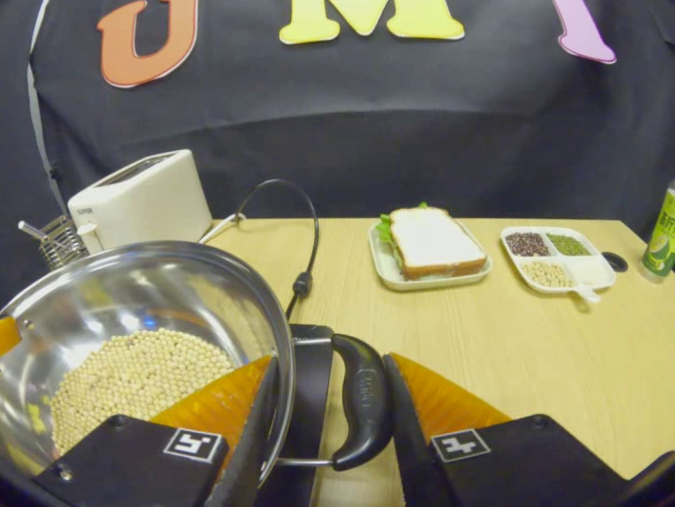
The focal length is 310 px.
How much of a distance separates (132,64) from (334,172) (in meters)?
0.552

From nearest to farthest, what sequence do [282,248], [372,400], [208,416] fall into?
[208,416] → [372,400] → [282,248]

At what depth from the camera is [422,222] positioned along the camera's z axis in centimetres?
41.0

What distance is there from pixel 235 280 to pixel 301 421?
0.390ft

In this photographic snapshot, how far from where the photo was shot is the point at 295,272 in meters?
0.393

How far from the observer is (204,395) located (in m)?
0.102

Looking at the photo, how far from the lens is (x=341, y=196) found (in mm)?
622

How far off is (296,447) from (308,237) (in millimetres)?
346

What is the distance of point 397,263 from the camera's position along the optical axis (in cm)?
37.7

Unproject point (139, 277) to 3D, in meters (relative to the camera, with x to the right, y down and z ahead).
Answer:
(-0.176, 0.026, 0.230)

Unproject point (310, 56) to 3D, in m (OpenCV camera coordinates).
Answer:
(-0.049, -0.428, 0.470)

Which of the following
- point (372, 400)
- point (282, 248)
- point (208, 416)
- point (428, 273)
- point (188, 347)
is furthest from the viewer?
point (282, 248)

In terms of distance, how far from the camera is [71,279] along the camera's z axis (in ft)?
0.671

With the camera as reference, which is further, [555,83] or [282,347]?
[555,83]

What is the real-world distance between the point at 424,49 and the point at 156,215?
570 millimetres

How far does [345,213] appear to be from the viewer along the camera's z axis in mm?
643

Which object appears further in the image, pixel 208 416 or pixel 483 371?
pixel 483 371

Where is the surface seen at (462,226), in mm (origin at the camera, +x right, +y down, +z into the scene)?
(192, -46, 440)

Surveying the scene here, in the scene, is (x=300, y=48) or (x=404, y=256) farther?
(x=300, y=48)

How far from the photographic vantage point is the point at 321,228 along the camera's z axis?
19.07 inches

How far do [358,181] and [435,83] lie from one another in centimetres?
27.9

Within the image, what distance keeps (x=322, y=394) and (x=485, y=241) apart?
35.4 centimetres

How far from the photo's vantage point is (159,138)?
54.1 cm
